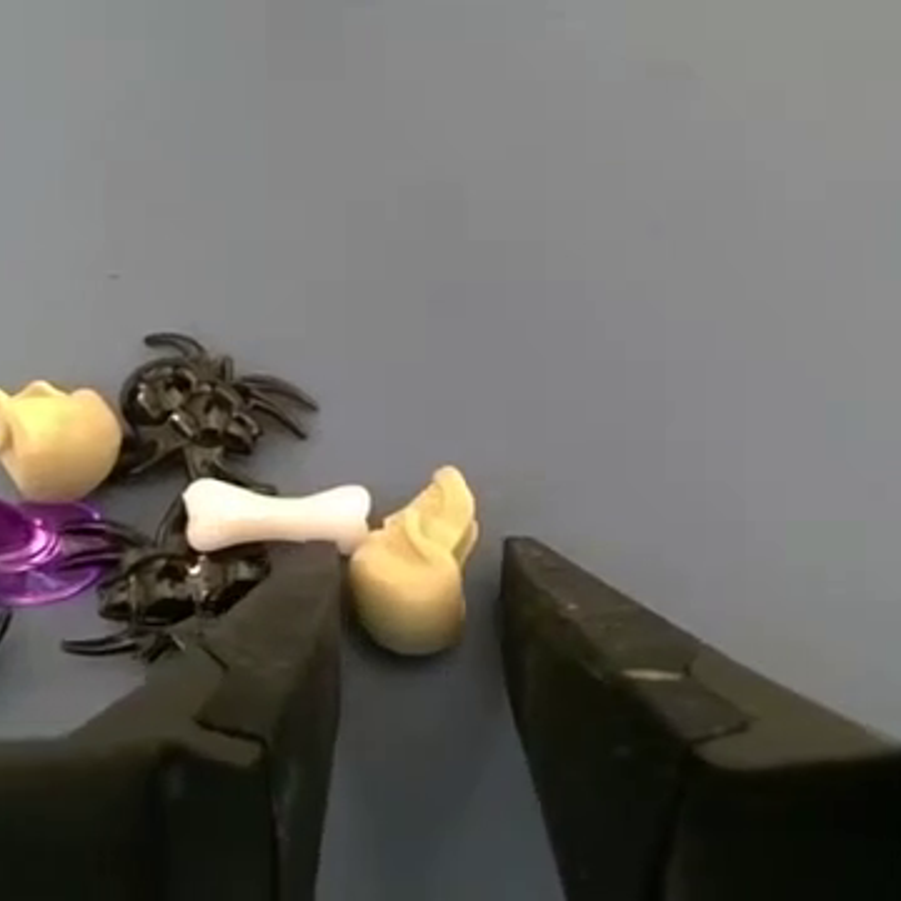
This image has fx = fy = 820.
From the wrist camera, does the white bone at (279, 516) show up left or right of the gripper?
left
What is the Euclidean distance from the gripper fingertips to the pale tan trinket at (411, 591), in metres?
0.010
